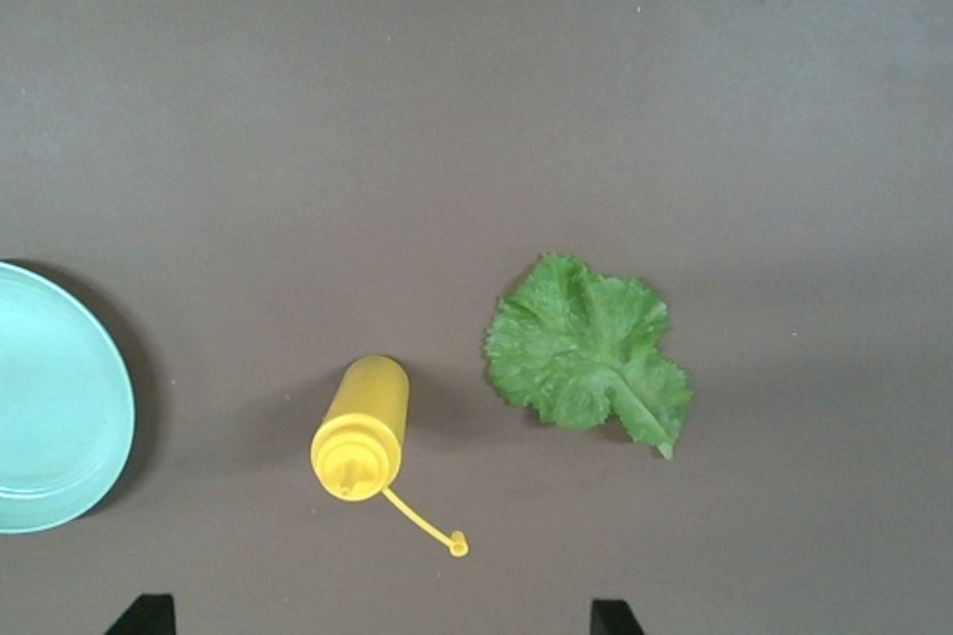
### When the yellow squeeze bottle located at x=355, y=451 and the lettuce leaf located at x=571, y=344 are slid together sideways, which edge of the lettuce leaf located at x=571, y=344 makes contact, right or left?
Left

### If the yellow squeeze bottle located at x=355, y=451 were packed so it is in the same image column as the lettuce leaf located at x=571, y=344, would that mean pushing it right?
Yes

